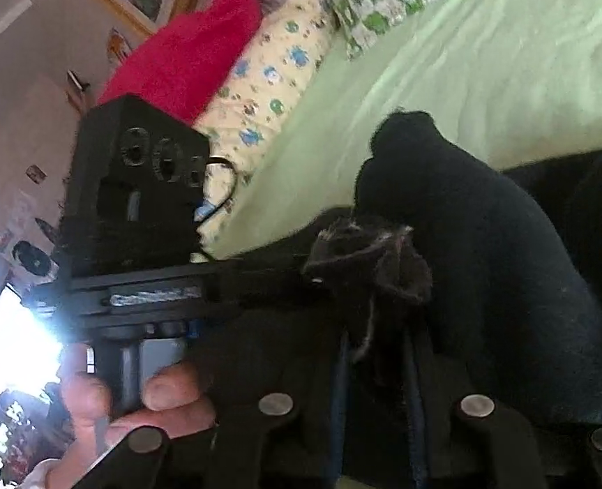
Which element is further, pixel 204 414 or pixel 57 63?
pixel 57 63

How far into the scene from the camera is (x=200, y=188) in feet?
0.80

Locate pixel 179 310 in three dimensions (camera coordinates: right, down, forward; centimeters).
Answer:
(-4.1, 2.2, 13.8)

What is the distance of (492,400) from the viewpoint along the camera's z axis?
76 mm

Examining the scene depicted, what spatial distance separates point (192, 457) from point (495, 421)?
0.06 m

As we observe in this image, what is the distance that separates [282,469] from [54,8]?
246.6 centimetres

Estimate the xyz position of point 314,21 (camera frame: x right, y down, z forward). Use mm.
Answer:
(12, -387, 681)

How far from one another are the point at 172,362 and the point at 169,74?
2.015 feet

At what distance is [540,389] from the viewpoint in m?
0.09

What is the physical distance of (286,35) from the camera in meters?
0.68

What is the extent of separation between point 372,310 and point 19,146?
3241 mm

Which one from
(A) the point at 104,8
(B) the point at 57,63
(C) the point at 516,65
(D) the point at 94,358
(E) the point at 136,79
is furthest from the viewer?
(B) the point at 57,63

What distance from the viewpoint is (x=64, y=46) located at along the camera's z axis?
2.05 m

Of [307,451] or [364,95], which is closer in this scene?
[307,451]

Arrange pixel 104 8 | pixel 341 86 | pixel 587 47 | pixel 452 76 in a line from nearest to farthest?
pixel 587 47
pixel 452 76
pixel 341 86
pixel 104 8

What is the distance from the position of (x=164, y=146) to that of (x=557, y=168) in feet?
0.60

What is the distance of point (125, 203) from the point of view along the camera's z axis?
188 millimetres

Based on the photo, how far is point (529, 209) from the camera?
4.19 inches

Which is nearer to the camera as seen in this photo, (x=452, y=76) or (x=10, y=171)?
(x=452, y=76)

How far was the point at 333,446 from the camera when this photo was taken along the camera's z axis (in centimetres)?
7.5

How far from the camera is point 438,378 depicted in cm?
8.7

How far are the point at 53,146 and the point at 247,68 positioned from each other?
2.65 meters

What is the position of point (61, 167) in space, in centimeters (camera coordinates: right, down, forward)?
(-174.9, -50.3, 271.4)
